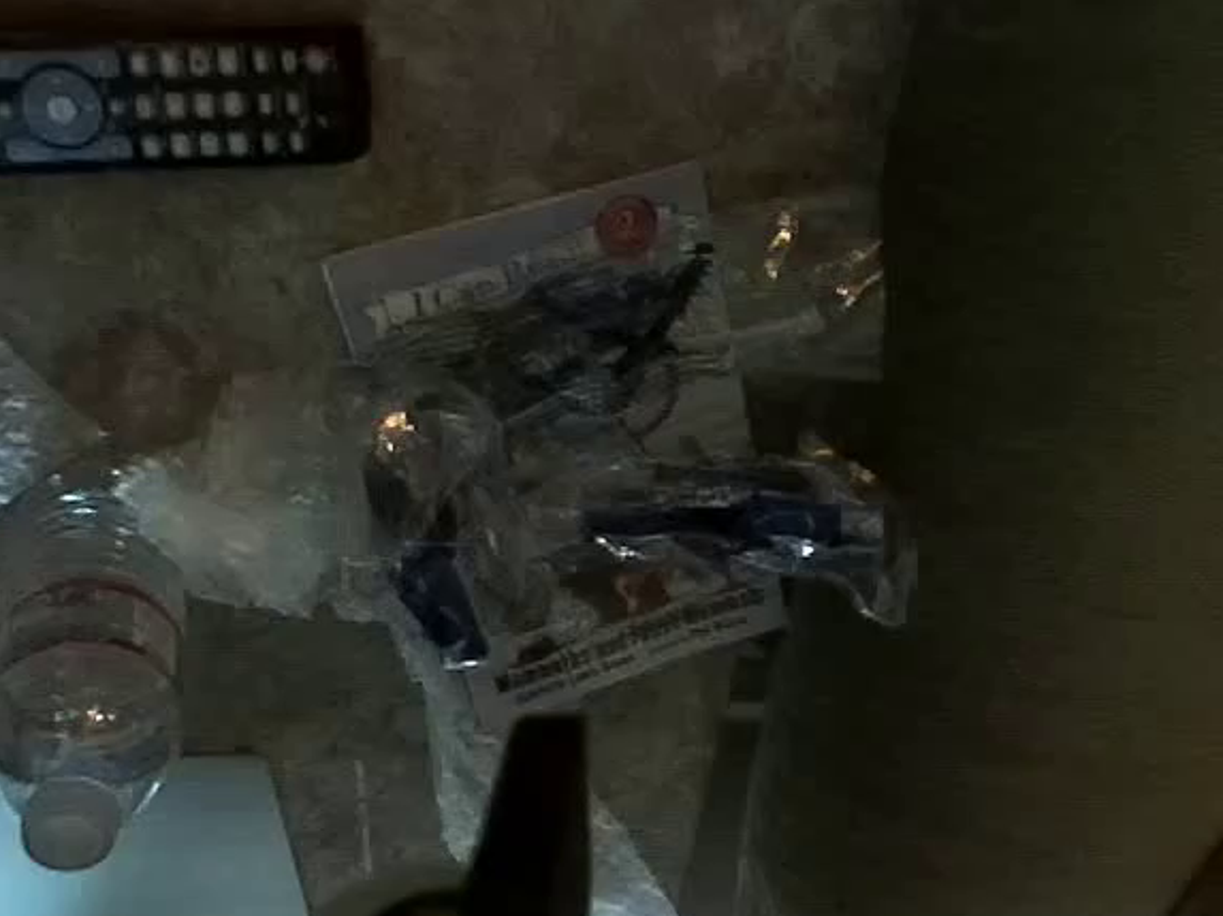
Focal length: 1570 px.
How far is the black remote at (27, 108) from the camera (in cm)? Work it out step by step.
True size ≈ 4.4 cm
Opposite edges: (27, 40), (28, 172)
Apparent size = √((28 − 27)² + (172 − 40)²) = 132 px
Depth = focal length × true size ÷ apparent size = 1570 × 4.4 ÷ 132 = 52.3 cm
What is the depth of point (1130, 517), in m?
0.60
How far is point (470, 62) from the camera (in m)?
0.59
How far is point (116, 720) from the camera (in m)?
0.52
